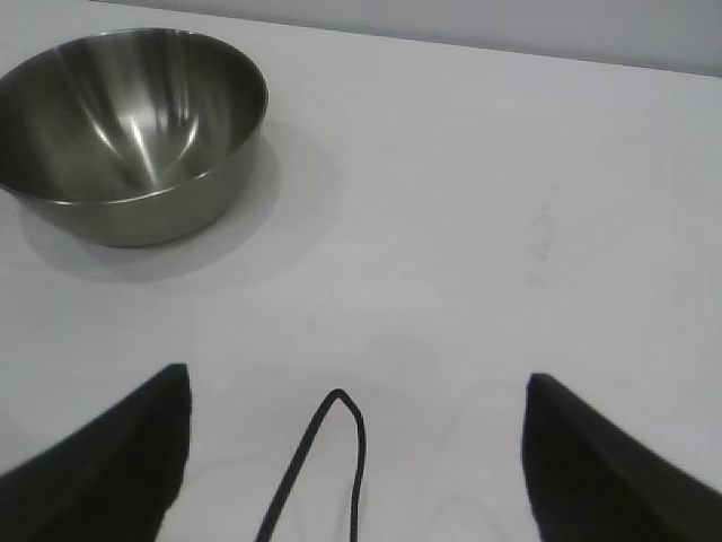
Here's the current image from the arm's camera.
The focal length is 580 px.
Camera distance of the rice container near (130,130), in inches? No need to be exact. 16 inches
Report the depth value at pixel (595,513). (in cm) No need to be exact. 9 centimeters
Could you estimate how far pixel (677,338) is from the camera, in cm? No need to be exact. 32 centimeters
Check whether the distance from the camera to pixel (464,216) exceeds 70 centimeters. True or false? false
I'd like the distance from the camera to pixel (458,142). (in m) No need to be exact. 0.43 meters
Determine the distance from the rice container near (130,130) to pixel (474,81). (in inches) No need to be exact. 11 inches
